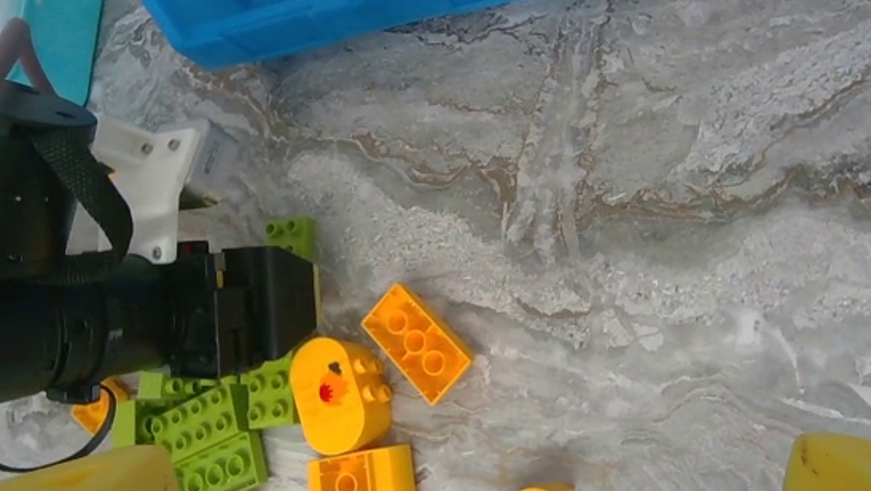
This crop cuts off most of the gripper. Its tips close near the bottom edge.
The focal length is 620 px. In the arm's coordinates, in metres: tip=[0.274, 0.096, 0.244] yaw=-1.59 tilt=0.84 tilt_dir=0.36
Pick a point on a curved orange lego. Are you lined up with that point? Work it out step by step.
Curved orange lego: pixel (339, 391)
Spot straight below the gripper: (668, 448)
Error right in the picture ~ -0.161 m
Error up in the picture ~ 0.032 m
Picture right, in the arm's axes = (cos(yaw), sin(yaw)) = (cos(-1.59), sin(-1.59)) = (-0.019, -1.000)
Picture up, in the arm's axes = (-sin(yaw), cos(yaw)) = (1.000, -0.019)
Move = error right * picture right + error up * picture up = -0.161 * (-0.019, -1.000) + 0.032 * (1.000, -0.019) = (0.035, 0.160) m
Goal = tip + move = (0.274, 0.096) + (0.035, 0.160) = (0.309, 0.256) m
Distance to move = sqrt(0.035**2 + 0.160**2) = 0.164 m
Lined up (within 0.02 m)? 0.164 >= 0.02, so no
